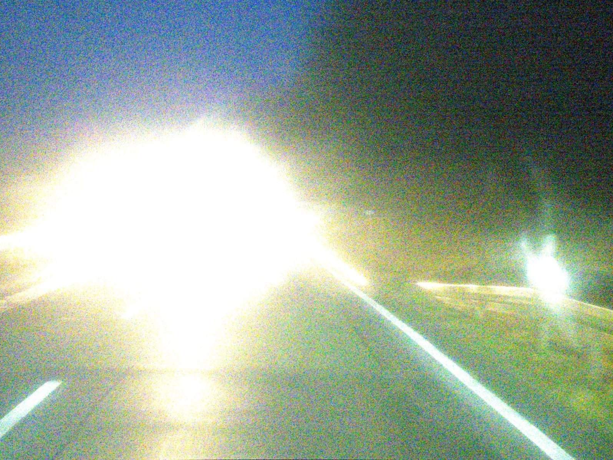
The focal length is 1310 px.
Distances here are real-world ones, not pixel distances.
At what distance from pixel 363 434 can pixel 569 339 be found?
20.1 feet

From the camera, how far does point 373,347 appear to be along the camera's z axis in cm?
1402

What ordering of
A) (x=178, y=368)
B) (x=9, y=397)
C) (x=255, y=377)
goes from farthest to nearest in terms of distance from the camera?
(x=178, y=368)
(x=255, y=377)
(x=9, y=397)

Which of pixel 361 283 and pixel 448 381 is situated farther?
pixel 361 283

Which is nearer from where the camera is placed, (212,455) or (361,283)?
(212,455)

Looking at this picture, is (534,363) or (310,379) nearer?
(310,379)

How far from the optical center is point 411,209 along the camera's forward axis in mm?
40886

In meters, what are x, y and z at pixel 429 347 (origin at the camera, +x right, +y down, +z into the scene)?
(1.31, 1.25, 14.06)

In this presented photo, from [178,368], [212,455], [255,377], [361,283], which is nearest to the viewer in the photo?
[212,455]

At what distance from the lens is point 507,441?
877 cm

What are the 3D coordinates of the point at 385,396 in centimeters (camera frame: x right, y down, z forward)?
(61, 129, 1028)

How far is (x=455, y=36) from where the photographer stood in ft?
122

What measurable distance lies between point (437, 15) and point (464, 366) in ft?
88.2

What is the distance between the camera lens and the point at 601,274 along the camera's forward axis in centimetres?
1588

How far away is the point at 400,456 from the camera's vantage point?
26.5ft

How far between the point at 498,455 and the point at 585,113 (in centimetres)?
2152

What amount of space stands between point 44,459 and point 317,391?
3.21 metres

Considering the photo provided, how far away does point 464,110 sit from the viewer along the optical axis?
42939 mm

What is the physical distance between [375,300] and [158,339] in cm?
704

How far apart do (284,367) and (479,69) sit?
1008 inches

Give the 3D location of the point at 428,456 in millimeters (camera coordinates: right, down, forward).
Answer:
(753, 1382, 8097)

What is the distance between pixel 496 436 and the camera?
8.91 meters

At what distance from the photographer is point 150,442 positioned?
8268mm
